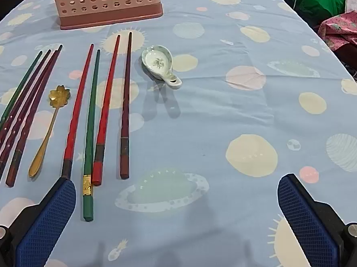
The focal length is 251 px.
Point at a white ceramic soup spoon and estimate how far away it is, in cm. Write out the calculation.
Location: (162, 65)
Edges: (147, 73), (172, 64)
Span in pixels = √((172 - 147)² + (73 - 64)²) = 27 px
Actual span ≈ 3.3 cm
Distance from the camera = focal length · actual span / span in pixels = 251 · 3.3 / 27 = 30.7 cm
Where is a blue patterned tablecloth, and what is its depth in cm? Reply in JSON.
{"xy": [236, 101], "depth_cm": 26.1}
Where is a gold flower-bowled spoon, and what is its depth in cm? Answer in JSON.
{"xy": [50, 125], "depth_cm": 24.2}
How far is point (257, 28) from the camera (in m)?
0.375
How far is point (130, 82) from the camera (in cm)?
28.6
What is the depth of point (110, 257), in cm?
15.4
